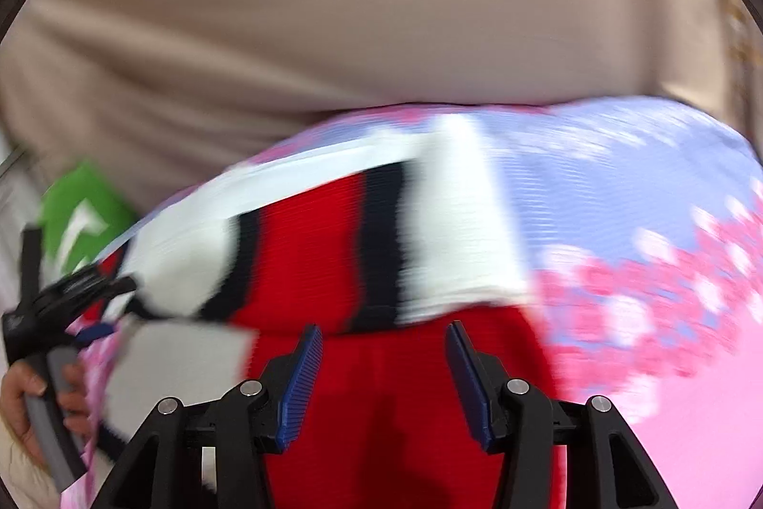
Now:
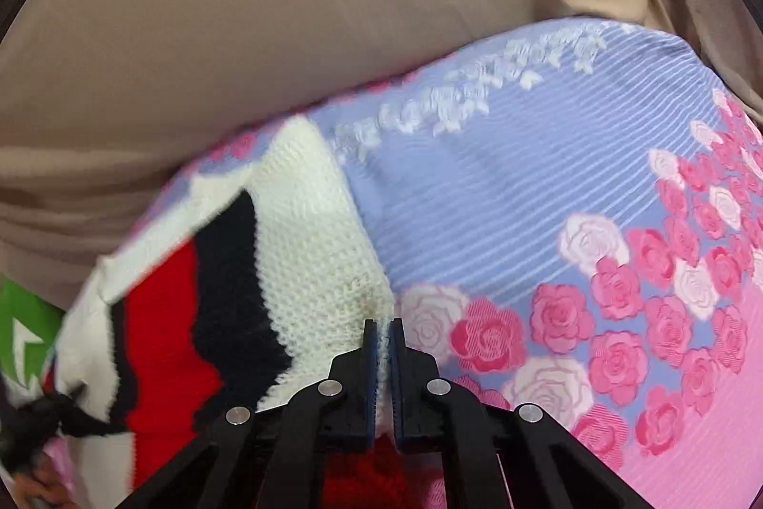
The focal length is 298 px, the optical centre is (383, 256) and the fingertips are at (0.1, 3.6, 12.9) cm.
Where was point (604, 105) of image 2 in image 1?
[681, 173]
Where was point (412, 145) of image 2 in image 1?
[556, 161]
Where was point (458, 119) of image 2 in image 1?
[588, 155]
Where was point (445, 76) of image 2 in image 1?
[578, 120]
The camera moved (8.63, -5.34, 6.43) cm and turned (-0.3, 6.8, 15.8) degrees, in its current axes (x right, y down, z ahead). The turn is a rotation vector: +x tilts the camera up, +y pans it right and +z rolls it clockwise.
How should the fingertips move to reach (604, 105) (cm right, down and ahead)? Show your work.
Same point in image 1: (681, 173)
Lens distortion: too large to triangulate
Estimated depth: about 15.4 cm
Right of the camera: about 16.6 cm
Down from the camera: about -11.4 cm
From the fingertips = (right, down, depth) - fingertips = (16.6, -11.4, 15.4) - (0.1, 3.6, 12.9) = (16.5, -15.0, 2.5) cm
Is that point where the fingertips would close? no
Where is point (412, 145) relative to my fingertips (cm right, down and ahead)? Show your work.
Same point in image 1: (556, 161)
Lens distortion: too large to triangulate
Estimated depth: about 18.4 cm
Right of the camera: about 1.9 cm
Down from the camera: about -7.3 cm
From the fingertips = (right, down, depth) - fingertips = (1.9, -7.3, 18.4) - (0.1, 3.6, 12.9) = (1.8, -10.9, 5.5) cm
Is that point where the fingertips would close? no
